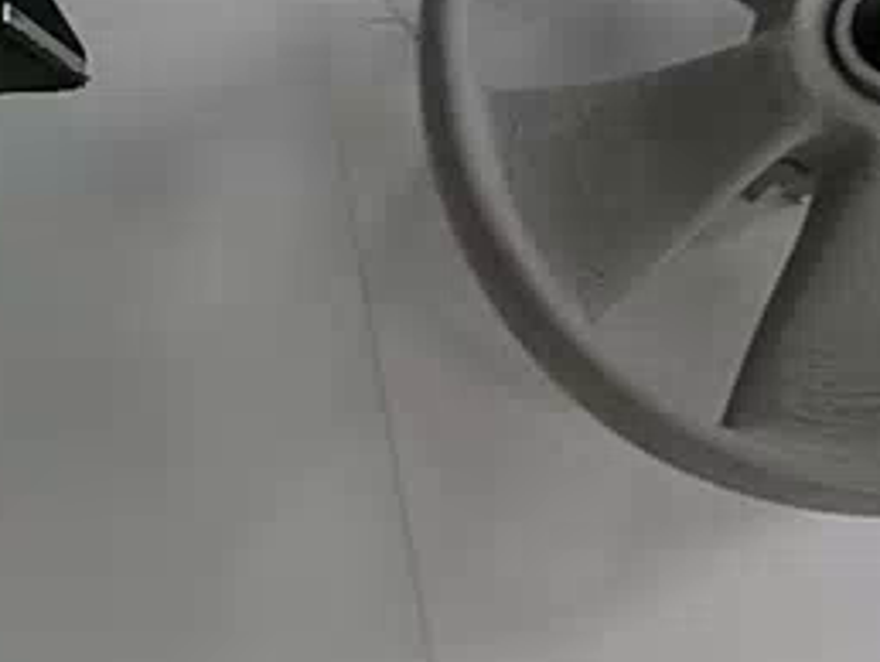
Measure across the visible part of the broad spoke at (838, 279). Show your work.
Actual size ~ 8.4 cm
Edge pixels: (823, 180), (864, 443)
Size in pixels = sqrt((864 - 823)**2 + (443 - 180)**2) = 266 px
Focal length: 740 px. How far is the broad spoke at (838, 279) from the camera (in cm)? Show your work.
Depth = focal length * actual size / size in pixels = 740 * 8.4 / 266 = 23.4 cm
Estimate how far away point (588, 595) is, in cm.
33.3
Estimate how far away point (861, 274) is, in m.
0.227
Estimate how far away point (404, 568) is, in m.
0.343
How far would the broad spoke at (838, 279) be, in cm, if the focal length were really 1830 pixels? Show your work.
Depth = focal length * actual size / size in pixels = 1830 * 8.4 / 266 = 57.8 cm
